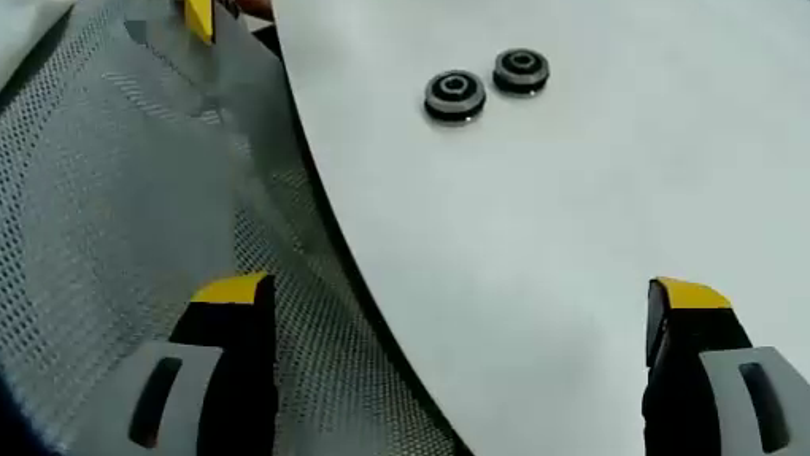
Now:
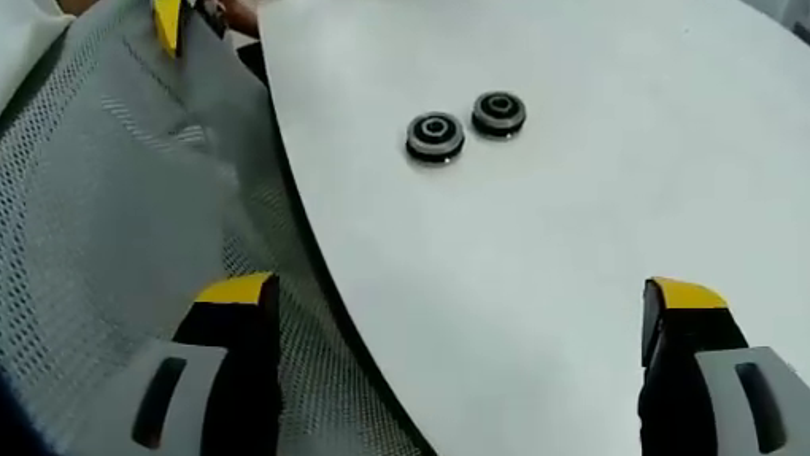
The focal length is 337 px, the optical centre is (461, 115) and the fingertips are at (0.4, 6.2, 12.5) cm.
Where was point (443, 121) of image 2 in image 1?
[463, 79]
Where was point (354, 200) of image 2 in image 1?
[371, 165]
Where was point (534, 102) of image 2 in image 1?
[555, 60]
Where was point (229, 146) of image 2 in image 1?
[244, 121]
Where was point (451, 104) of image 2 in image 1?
[471, 63]
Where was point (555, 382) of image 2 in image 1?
[582, 358]
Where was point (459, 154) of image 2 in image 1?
[481, 112]
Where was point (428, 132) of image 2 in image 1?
[447, 90]
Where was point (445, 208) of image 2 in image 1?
[464, 169]
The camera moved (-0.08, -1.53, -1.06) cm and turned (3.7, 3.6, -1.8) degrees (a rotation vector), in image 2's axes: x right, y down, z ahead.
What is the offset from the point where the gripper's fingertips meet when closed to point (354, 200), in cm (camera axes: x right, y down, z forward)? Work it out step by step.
Match in image 1: (371, 165)
Lens distortion: too large to triangulate
Depth by eye ≈ 22.0 cm
Right of the camera ≈ -7.4 cm
Down from the camera ≈ 5.9 cm
Offset = (right, down, depth) - fingertips = (-7.4, 5.9, 22.0) - (0.4, 6.2, 12.5) = (-7.8, -0.3, 9.5) cm
Between the fingers? no
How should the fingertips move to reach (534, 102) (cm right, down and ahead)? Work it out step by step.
Match in image 1: (555, 60)
Lens distortion: too large to triangulate
Depth by eye ≈ 30.8 cm
Right of the camera = (x - centre x) * depth / focal length = (534 - 461) * 30.8 / 337 = 6.7 cm
Down from the camera = (y - centre y) * depth / focal length = (102 - 115) * 30.8 / 337 = -1.2 cm
Offset = (right, down, depth) - fingertips = (6.7, -1.2, 30.8) - (0.4, 6.2, 12.5) = (6.3, -7.4, 18.3) cm
Between the fingers? no
